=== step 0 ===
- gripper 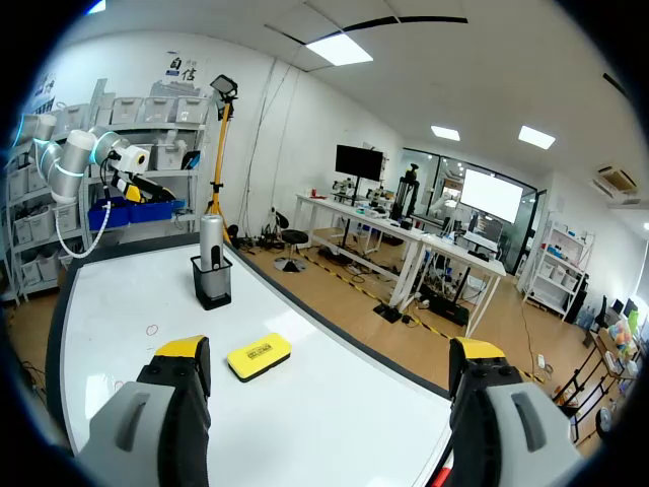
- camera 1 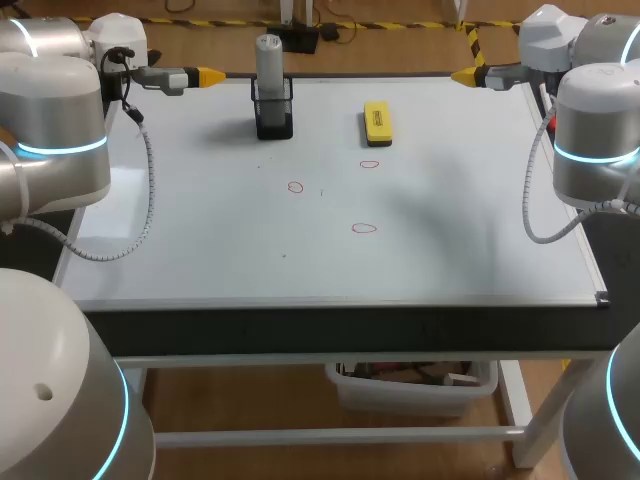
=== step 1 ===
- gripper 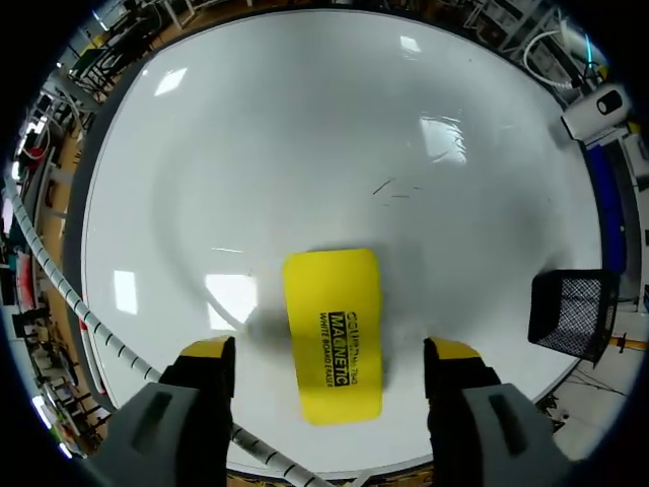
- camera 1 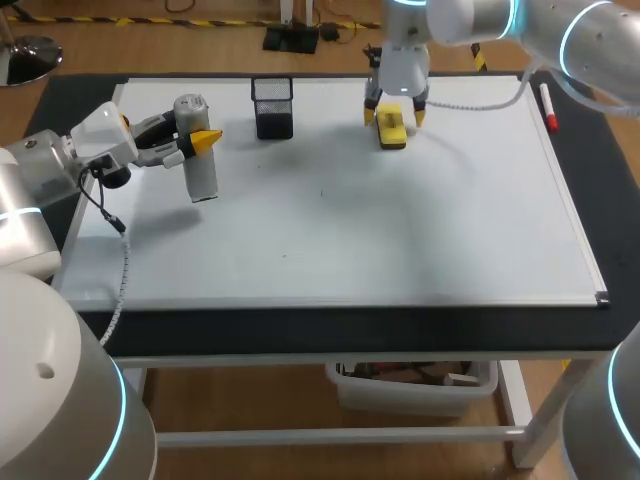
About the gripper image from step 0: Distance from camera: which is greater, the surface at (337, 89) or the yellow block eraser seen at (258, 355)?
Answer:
the surface at (337, 89)
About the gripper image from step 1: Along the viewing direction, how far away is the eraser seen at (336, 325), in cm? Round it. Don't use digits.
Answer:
nine centimetres
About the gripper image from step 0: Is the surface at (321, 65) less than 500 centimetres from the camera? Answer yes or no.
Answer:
yes
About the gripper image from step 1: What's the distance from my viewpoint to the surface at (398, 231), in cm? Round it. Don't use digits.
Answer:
fourteen centimetres
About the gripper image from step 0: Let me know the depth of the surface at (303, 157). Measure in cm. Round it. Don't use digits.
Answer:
three hundred six centimetres
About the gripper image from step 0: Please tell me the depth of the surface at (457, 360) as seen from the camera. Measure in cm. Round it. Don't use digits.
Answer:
seven centimetres
